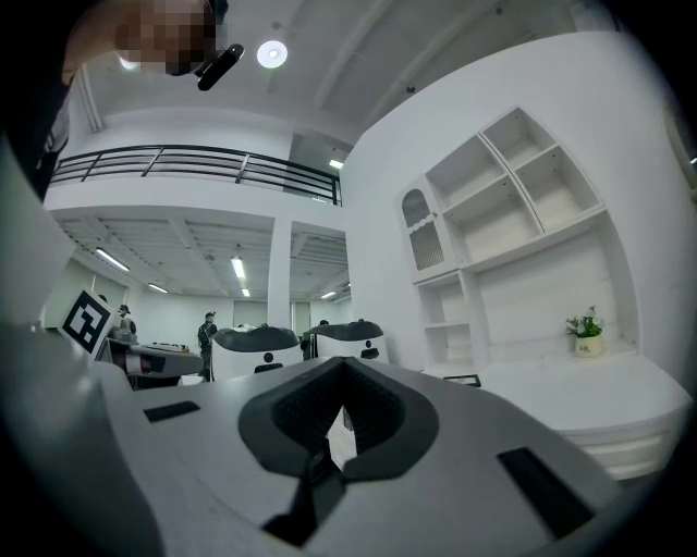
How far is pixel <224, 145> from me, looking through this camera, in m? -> Approximately 2.129 metres.
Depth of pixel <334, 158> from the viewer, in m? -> Approximately 3.736 metres.
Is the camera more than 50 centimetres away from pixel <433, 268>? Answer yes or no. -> Yes.
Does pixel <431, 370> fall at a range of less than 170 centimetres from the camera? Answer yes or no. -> Yes.
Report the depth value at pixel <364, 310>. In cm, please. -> Approximately 184.1 centimetres.
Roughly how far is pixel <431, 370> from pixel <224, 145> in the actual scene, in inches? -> Approximately 167.5 inches.
